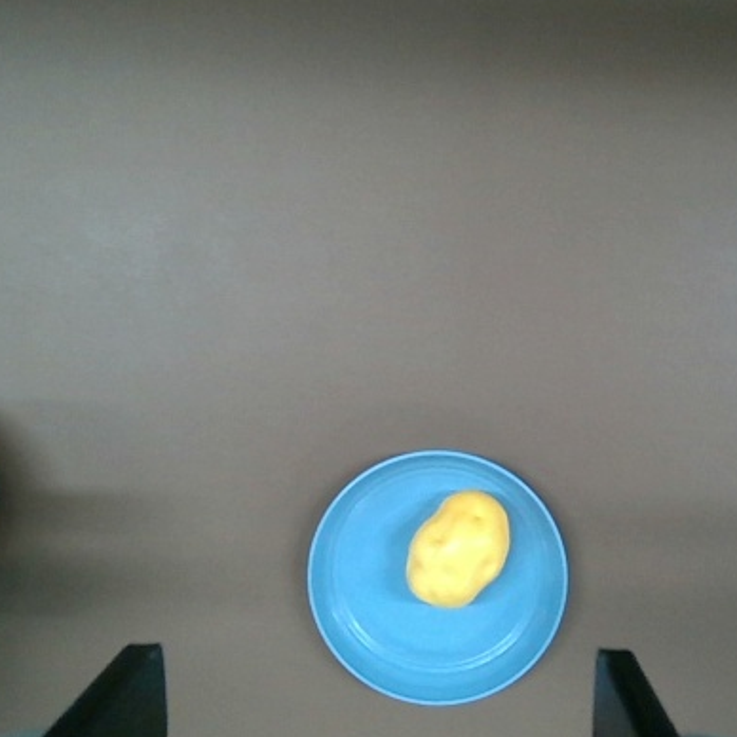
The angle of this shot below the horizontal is 84 degrees.
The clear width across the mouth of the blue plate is 7 in.
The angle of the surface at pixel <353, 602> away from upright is 80 degrees.
